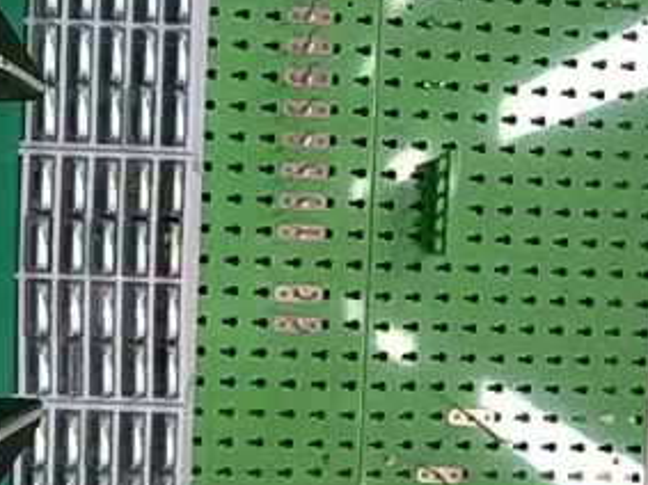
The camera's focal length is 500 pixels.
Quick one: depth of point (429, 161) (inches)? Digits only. 33.0
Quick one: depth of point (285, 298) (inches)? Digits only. 31.7
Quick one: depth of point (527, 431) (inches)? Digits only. 34.0
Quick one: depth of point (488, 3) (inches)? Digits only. 33.4
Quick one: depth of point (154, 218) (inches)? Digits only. 24.5
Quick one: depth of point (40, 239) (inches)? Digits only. 23.5
